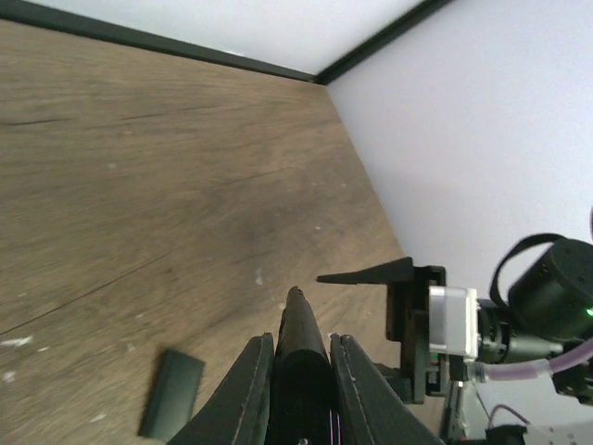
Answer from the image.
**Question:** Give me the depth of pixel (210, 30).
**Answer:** ~50.4 centimeters

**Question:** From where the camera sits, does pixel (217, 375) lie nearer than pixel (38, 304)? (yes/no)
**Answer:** no

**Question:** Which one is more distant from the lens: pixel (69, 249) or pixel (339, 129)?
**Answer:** pixel (339, 129)

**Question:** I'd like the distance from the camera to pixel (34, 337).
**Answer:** ~22.7 centimeters

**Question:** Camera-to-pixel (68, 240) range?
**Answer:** ~26.4 centimeters

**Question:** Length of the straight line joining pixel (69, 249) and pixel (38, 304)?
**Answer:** ~4.4 centimeters

